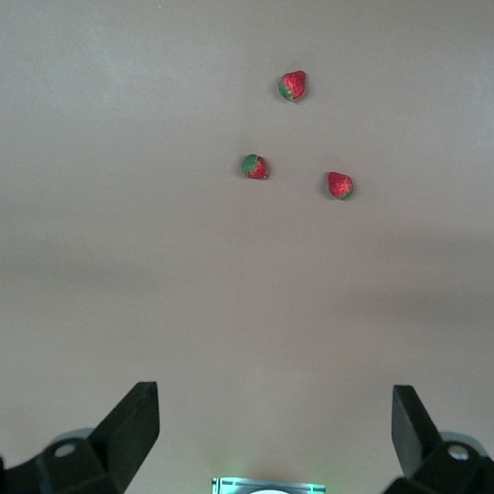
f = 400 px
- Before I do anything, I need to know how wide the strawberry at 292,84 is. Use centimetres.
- 3.2 cm.
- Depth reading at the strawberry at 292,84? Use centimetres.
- 48.3 cm.
